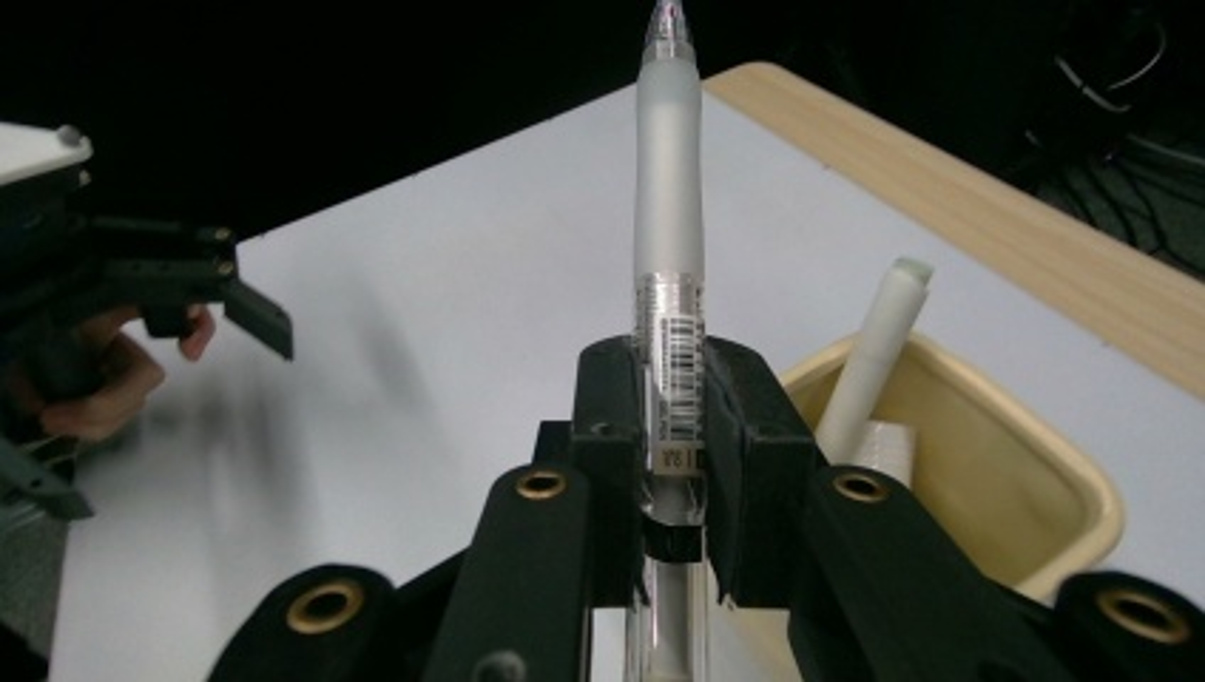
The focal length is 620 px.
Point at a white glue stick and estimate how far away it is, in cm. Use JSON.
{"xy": [902, 294], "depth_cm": 16.8}
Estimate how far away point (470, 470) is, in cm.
31.1
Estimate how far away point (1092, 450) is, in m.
0.262
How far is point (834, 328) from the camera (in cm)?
33.1
